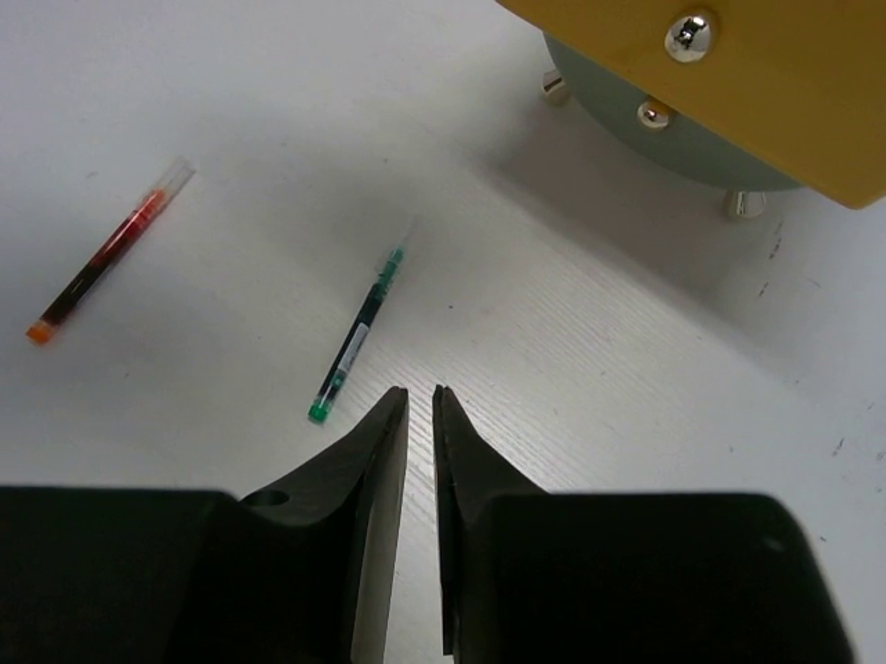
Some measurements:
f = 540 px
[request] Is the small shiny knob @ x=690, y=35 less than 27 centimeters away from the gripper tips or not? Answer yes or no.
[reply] yes
